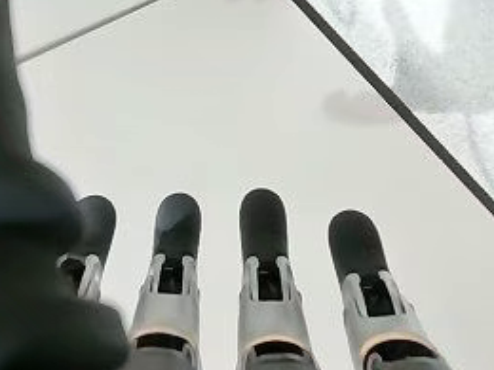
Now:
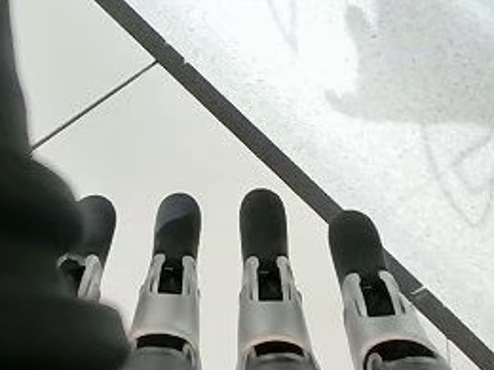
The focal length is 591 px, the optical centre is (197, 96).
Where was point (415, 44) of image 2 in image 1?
out of view
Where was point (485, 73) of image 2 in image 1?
out of view
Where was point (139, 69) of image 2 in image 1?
out of view
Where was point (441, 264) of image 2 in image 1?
out of view
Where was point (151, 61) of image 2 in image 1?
out of view
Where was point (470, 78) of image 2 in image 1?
out of view
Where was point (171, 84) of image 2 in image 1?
out of view
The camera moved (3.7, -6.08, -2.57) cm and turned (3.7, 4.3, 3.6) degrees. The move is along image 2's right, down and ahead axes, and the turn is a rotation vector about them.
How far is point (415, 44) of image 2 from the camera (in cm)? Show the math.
Same point in image 1: out of view, so can't triangulate
Depth ≈ 60.1 cm
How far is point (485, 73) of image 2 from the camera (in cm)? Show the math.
Same point in image 1: out of view, so can't triangulate
Depth ≈ 59.1 cm
